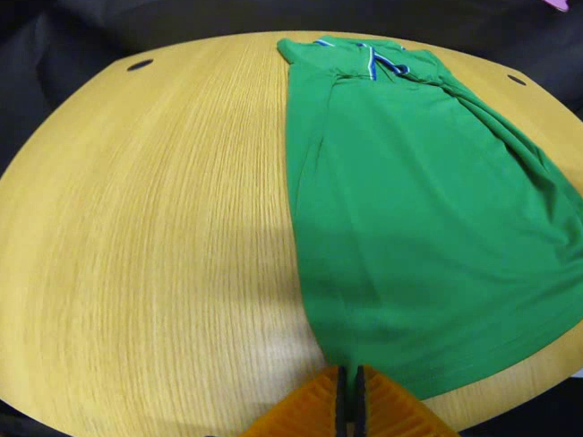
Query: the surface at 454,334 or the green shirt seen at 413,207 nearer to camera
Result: surface at 454,334
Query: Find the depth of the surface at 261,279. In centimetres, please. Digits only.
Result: 16.3
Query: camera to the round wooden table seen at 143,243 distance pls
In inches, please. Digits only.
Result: 7.3
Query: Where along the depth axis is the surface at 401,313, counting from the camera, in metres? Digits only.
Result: 0.137
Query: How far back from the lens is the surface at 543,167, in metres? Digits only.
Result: 0.210
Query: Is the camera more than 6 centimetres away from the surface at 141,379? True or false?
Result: True
